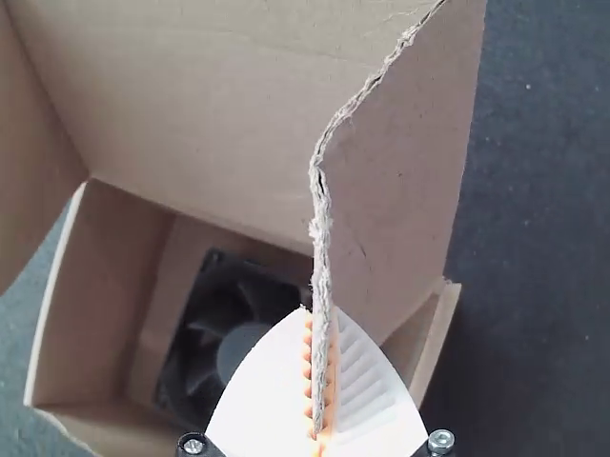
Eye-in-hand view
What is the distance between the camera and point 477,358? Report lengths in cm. About 25.4 cm.
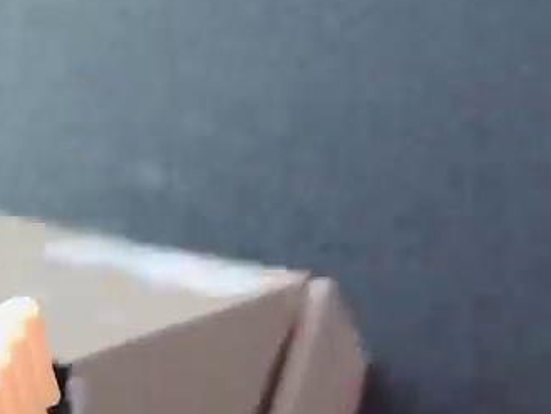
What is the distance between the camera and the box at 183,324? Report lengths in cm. About 21.2 cm.
